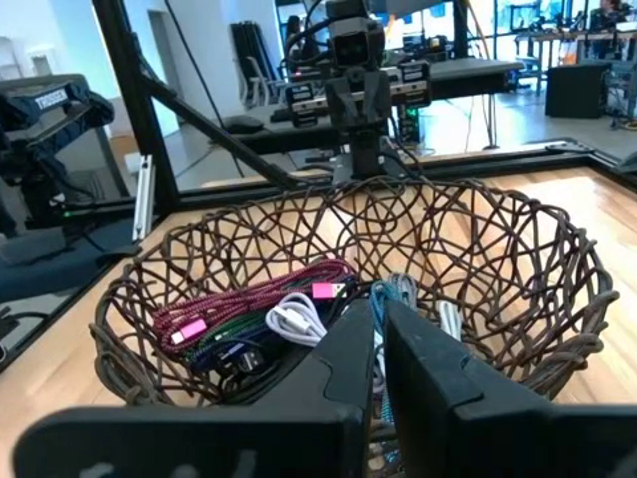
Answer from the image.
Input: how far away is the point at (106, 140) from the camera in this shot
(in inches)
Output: about 73.2 in
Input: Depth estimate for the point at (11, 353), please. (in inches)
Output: about 17.3 in
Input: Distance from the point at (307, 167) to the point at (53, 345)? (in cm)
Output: about 60.1 cm
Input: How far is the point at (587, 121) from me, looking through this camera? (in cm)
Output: about 450.8 cm
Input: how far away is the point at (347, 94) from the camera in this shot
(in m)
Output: about 0.525 m
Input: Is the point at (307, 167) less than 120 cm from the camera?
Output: yes
